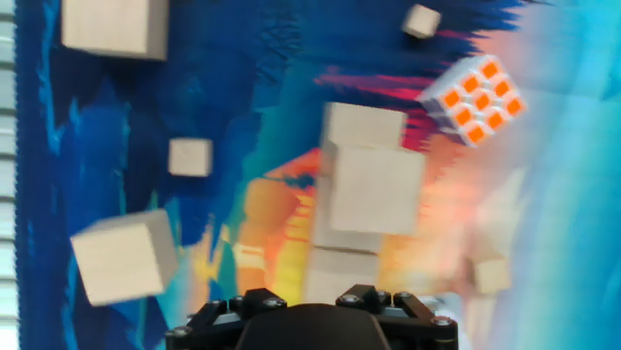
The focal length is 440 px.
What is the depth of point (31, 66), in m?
0.381
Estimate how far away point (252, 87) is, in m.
0.398
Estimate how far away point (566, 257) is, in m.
0.456
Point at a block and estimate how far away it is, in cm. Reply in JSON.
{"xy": [123, 247], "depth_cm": 35.6}
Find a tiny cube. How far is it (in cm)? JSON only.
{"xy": [188, 150], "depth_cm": 37.5}
